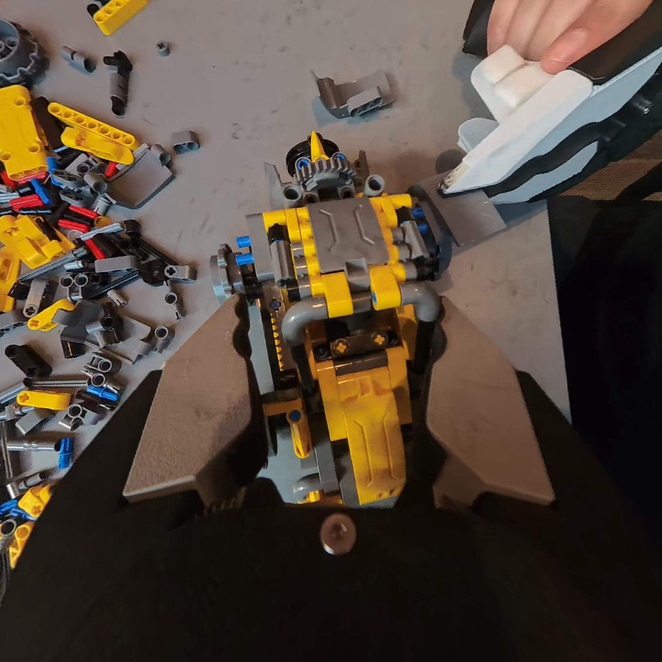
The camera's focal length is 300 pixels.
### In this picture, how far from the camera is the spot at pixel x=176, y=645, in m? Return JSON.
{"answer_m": 0.041}

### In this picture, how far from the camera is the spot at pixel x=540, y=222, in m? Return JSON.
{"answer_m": 0.197}

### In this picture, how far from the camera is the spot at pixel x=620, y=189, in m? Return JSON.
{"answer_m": 0.935}

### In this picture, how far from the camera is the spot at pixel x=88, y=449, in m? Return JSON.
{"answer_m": 0.070}

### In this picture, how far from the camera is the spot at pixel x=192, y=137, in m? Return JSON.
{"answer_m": 0.189}

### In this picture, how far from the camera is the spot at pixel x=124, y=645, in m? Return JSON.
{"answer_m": 0.041}

